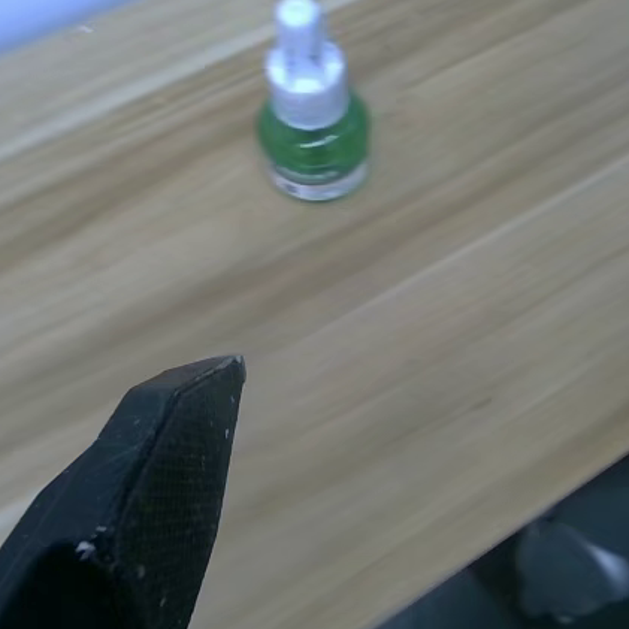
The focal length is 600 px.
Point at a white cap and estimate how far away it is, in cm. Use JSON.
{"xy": [304, 63], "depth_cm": 19.1}
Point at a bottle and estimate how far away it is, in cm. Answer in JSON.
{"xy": [314, 121], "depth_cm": 20.9}
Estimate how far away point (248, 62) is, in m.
0.268
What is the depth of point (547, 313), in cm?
24.2
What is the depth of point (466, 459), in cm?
22.2
